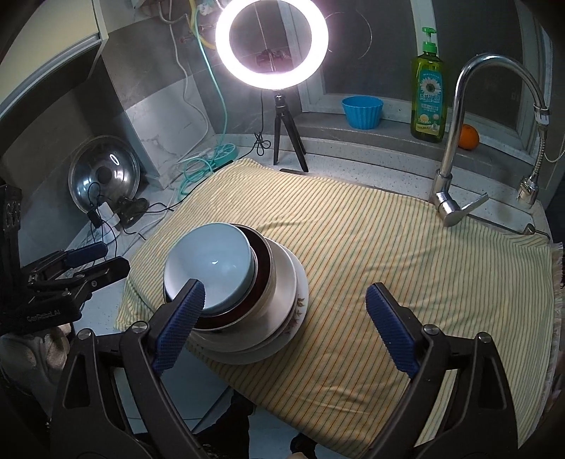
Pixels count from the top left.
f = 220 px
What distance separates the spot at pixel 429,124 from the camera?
It's roughly 382 mm from the lens.
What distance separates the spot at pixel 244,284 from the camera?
It's roughly 200 mm from the lens.
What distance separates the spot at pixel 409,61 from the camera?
It's roughly 383 mm from the lens.
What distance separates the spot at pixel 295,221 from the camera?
It's roughly 400 mm from the lens.
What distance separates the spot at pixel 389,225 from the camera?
It's roughly 348 mm from the lens.
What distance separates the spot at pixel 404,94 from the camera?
It's roughly 460 mm from the lens.
